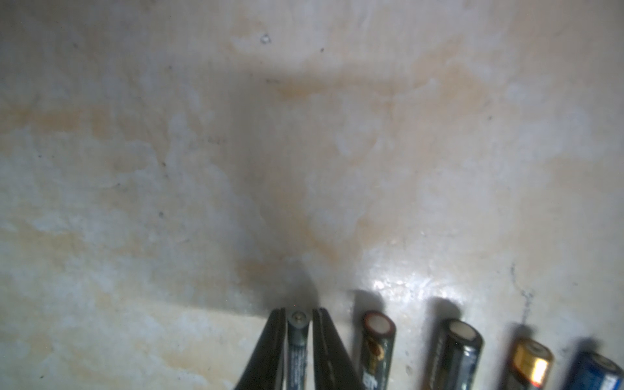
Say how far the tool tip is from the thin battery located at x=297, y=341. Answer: About 0.9 cm
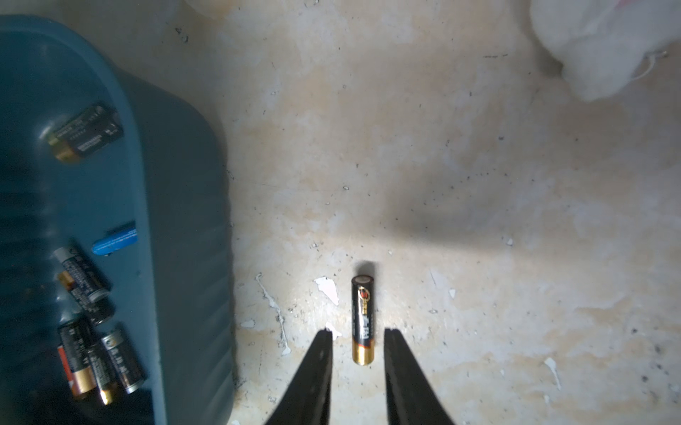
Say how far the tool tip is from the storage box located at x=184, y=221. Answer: About 9.2 cm
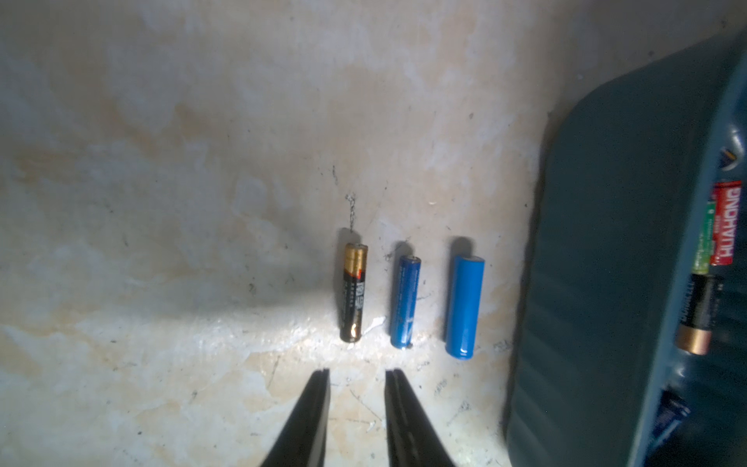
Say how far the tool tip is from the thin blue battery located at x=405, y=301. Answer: About 4.0 cm
